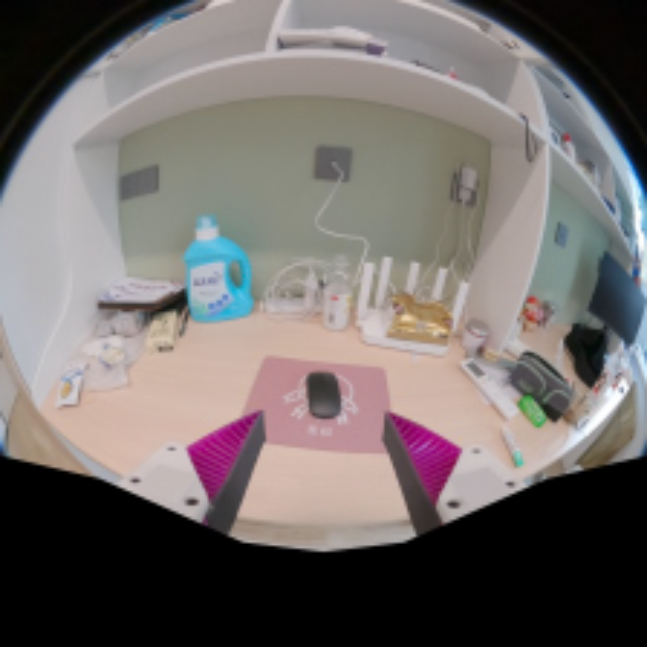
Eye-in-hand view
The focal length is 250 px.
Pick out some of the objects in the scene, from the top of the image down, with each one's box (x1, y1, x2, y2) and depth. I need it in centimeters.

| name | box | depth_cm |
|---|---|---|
| blue detergent bottle | [185, 214, 254, 324] | 60.0 |
| clear plastic bottle | [324, 254, 352, 329] | 58.4 |
| white wifi router | [355, 257, 468, 355] | 62.7 |
| gold foil package | [387, 292, 453, 347] | 56.4 |
| clear plastic bag | [95, 312, 147, 338] | 51.6 |
| small glass jar | [462, 318, 488, 358] | 57.4 |
| pink mouse pad | [246, 358, 390, 453] | 46.6 |
| white remote control | [462, 358, 520, 419] | 51.7 |
| black computer mouse | [306, 373, 341, 419] | 45.0 |

